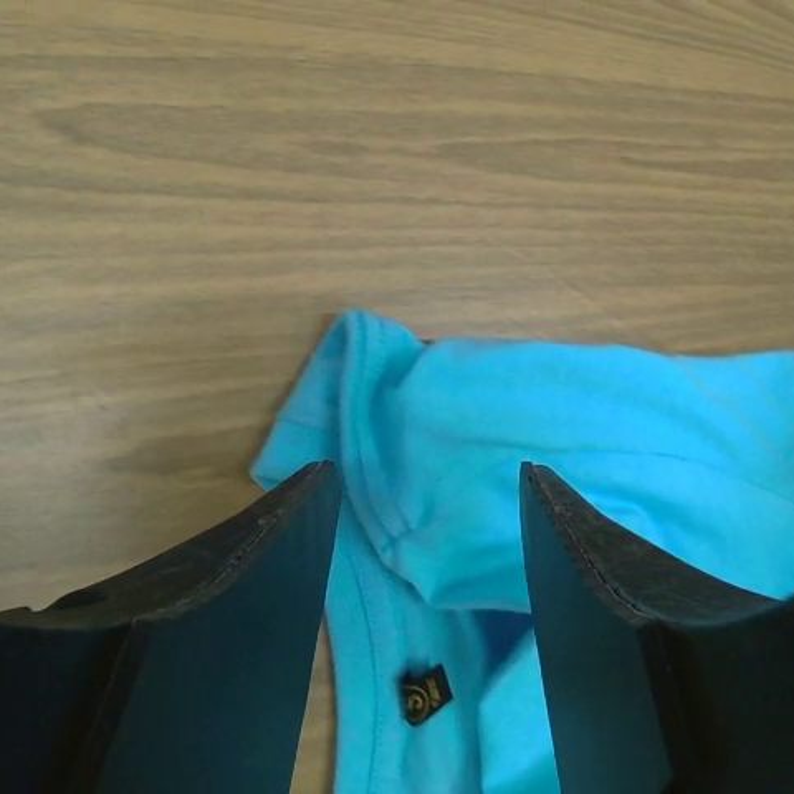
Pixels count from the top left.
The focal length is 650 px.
Prompt: Which way, right or left, should the cloth seen at <791, 470> be pushed, as seen from the camera, to bring it to the middle of the picture?
Response: left

Prompt: Which half of a non-mirrored copy of this photo contains the part of the cloth seen at <791, 470>, left or right?
Response: right

